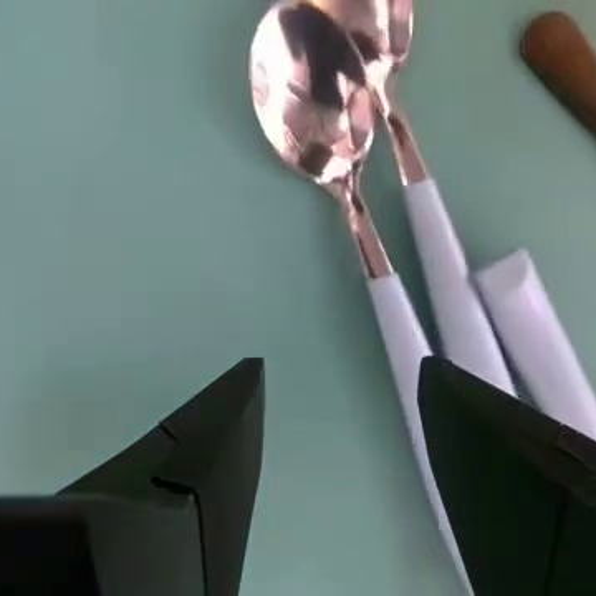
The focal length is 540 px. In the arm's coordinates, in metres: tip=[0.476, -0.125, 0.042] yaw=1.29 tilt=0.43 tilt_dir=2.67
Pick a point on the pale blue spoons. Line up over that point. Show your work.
Pale blue spoons: pixel (396, 320)
Where the gripper would land: (329, 373)
Offset right in the picture ≈ 0.017 m
Offset up in the picture ≈ 0.014 m
Picture right, in the arm's axes = (cos(yaw), sin(yaw)) = (cos(1.29), sin(1.29)) = (0.277, 0.961)
Picture up, in the arm's axes = (-sin(yaw), cos(yaw)) = (-0.961, 0.277)
Move = offset right · picture right + offset up · picture up = 0.017 · (0.277, 0.961) + 0.014 · (-0.961, 0.277) = (-0.009, 0.020) m
Target = tip + move = (0.476, -0.125) + (-0.009, 0.020) = (0.467, -0.105) m
Distance to move = √((-0.009)² + 0.020²) = 0.022 m
Lined up to begin with (within 0.02 m)? 0.022 ≥ 0.02, so no
